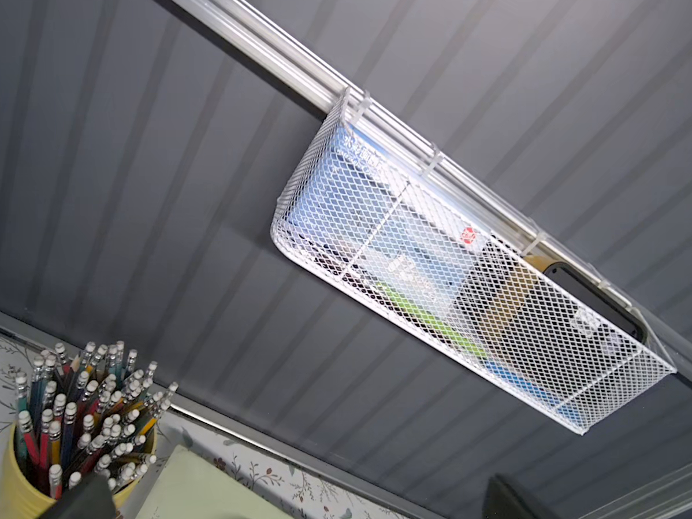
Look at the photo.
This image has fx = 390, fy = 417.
How far is the pale green flat box at (186, 514) from the fingertips, broken down into sideways, up-down and forward-back? [m] Leave out the unit. Positive means right and down and forward.

-0.124, 0.341, 0.215

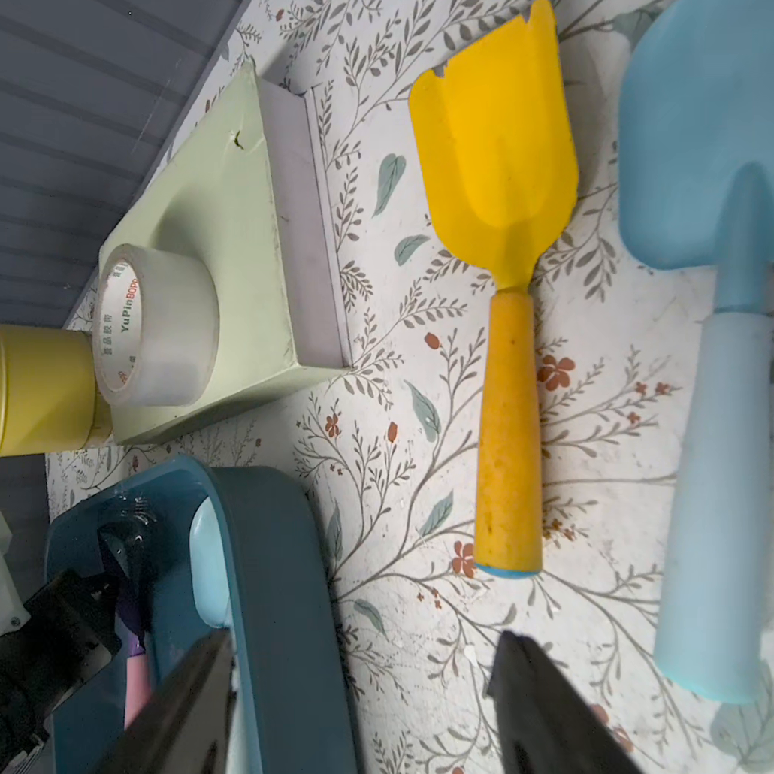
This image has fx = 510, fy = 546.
How far is the light blue shovel at (748, 245) from the fingertips, broken down into sideways, up-down and forward-back? [m] Leave out the unit. Positive means right and down and forward.

0.113, -0.053, 0.091

